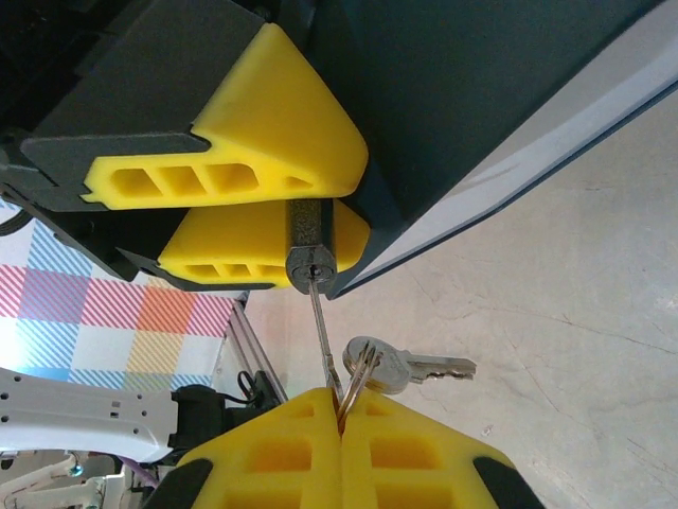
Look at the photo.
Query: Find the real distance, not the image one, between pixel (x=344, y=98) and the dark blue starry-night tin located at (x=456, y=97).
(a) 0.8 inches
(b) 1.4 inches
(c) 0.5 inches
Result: b
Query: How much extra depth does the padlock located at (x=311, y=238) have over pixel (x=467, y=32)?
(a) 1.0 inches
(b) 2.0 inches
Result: a
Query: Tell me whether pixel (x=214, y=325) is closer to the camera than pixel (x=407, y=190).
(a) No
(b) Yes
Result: a
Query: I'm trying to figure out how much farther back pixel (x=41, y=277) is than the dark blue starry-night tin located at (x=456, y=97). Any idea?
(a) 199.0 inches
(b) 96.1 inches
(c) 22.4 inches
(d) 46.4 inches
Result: c
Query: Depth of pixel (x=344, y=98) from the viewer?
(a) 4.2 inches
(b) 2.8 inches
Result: a
